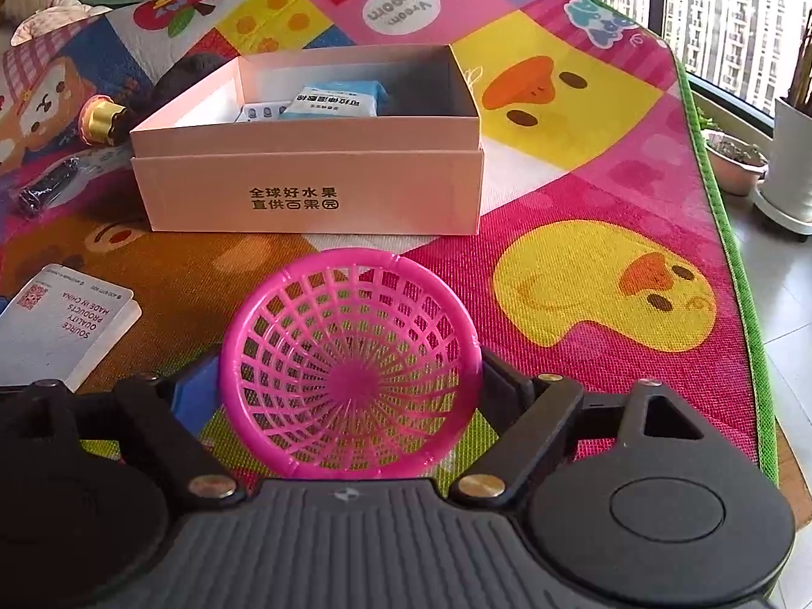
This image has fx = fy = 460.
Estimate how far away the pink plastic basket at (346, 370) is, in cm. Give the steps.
Physical size: about 7.4 cm
Opposite edges: (218, 363), (482, 363)
Apparent size = 482 - 218 = 264 px
Distance = focal length * physical size / apparent size = 460 * 7.4 / 264 = 12.9 cm
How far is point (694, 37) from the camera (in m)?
1.75
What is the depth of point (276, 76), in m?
0.40
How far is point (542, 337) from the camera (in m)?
0.18
